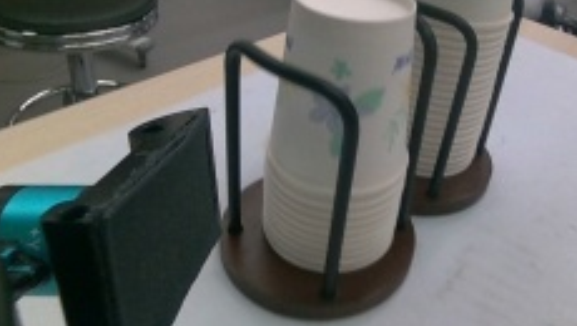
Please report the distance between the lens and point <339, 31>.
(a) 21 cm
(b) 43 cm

a

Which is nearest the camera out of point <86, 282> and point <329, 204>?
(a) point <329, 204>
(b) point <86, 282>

b

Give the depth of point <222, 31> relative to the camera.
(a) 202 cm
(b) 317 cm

a

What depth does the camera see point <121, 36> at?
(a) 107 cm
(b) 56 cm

a

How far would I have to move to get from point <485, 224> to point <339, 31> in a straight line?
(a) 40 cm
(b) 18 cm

b

